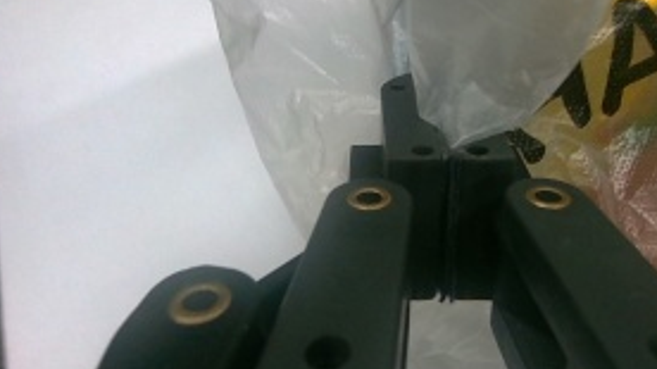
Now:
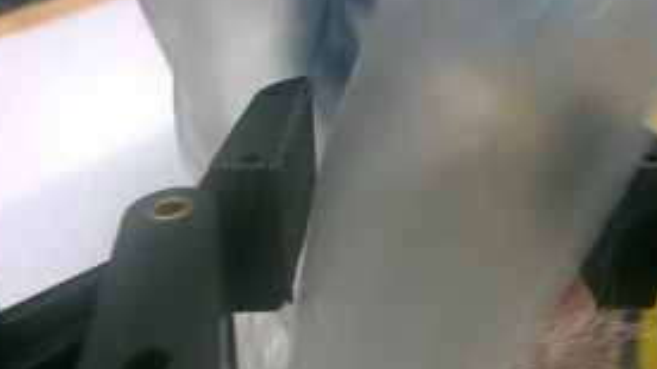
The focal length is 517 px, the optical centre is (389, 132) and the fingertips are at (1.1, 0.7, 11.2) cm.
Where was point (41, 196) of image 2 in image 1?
[125, 91]
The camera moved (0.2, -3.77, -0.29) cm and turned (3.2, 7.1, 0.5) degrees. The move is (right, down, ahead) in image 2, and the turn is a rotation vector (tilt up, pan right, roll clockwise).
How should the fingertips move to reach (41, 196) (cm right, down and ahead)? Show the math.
Same point in image 1: (125, 91)
Lens distortion: small
With the camera's turn undone = (125, 91) rotated by (-3.2, -7.1, -0.5) degrees = (39, 121)
Disparity in y = 121 − 196 = -75 px
Pixels from centre = 121 − 132 = -11 px
Depth = (focal length × move down − pixels from centre × move ahead) / disparity = (517 × (-3.77) − (-11) × (-0.29)) / (-75) = (-1949.09 − 3.19) / (-75) = -1952.28 / (-75) = 26.0 cm
Right of the camera ≈ -17.7 cm
Down from the camera ≈ 3.3 cm
Offset = (right, down, depth) − fingertips = (-17.7, 3.3, 26.0) − (1.1, 0.7, 11.2) = (-18.8, 2.6, 14.8) cm
Between the fingers? no
